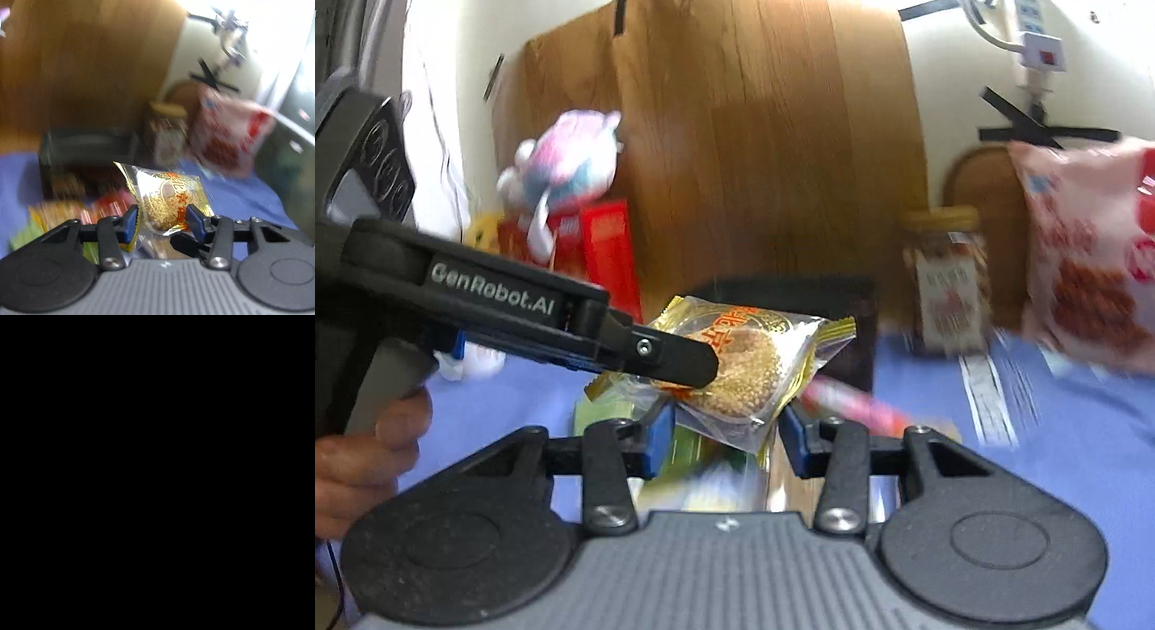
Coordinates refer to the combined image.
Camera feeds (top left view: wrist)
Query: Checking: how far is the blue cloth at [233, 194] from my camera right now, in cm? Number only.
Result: 43.1
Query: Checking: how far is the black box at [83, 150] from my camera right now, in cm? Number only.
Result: 28.9
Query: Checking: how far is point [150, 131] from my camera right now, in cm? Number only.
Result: 42.5
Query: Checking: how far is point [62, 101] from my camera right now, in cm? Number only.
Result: 35.3
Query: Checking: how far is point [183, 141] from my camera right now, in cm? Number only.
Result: 43.8
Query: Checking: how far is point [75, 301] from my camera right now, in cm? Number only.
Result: 3.5
